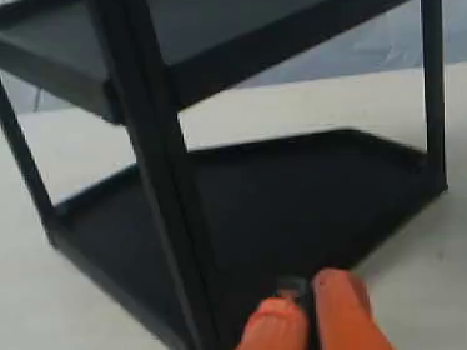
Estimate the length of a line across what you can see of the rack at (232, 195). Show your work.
True size ≈ 30.9 cm
Edges: (3, 133), (443, 123)
Apparent size = sqrt((443 - 3)^2 + (133 - 123)^2) = 440 px
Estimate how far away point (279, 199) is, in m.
0.478
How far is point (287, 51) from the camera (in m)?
0.309
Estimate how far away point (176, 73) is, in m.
0.270
